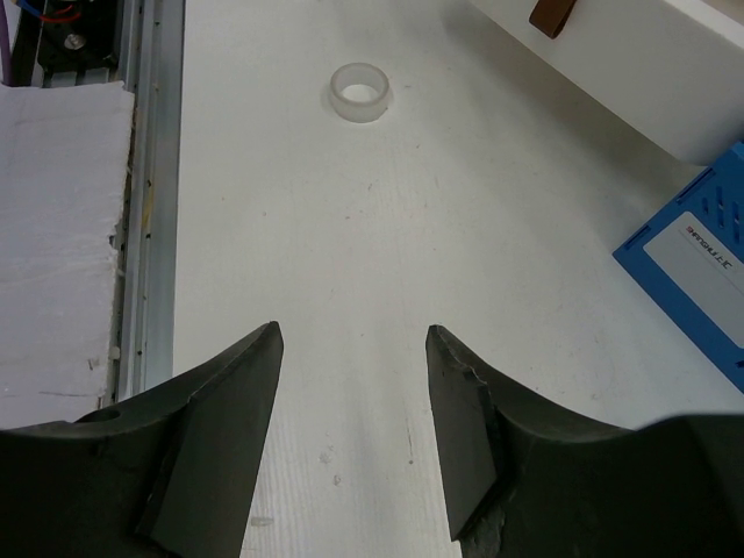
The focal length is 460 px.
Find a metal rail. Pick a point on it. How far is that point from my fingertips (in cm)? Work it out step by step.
Where the fingertips would meet: at (353, 336), depth ≈ 14.9 cm
Metal rail: at (145, 174), depth ≈ 38.6 cm
Ahead = object depth − fingertip depth = 38.6 − 14.9 = 23.7 cm
Right of the fingertips ≈ -18.7 cm
Down from the fingertips ≈ -11.1 cm
Total distance = √(ahead² + right² + down²) = √(23.7² + (-18.7)² + (-11.1)²) = 32.2 cm
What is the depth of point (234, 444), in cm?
10.2
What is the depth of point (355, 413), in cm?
30.2
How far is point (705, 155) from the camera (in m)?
0.277
